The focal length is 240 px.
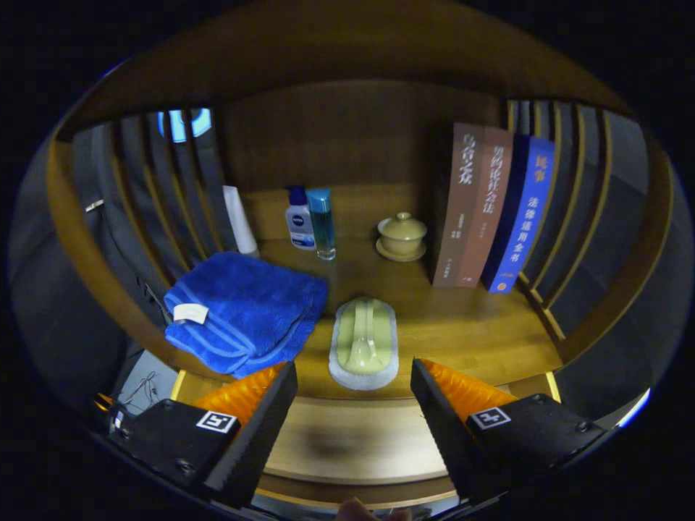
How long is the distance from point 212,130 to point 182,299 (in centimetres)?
33.5

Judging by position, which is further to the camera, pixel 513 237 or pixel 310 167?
pixel 310 167

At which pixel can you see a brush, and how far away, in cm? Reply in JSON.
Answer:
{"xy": [363, 344], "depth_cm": 20.8}

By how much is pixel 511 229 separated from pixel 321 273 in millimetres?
293

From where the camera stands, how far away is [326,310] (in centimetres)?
31.5

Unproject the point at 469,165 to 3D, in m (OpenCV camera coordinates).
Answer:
(0.133, -0.123, 0.218)

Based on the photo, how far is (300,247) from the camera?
0.448 meters

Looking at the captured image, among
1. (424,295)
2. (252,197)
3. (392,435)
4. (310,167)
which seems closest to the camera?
(392,435)

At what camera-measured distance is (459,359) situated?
228 mm

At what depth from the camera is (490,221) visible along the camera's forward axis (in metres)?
0.257

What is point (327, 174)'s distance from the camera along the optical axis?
0.394 meters

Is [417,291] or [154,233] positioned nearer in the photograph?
[154,233]

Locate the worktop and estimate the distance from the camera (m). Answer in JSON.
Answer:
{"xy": [465, 325], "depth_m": 0.269}

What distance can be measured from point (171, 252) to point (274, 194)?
0.758 feet

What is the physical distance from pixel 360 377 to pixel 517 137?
1.155 feet

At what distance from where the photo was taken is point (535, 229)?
232 mm

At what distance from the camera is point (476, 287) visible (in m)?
0.327

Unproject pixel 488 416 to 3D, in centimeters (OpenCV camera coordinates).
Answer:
(5.1, 6.4, 5.6)

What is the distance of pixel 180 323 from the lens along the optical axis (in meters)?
0.234
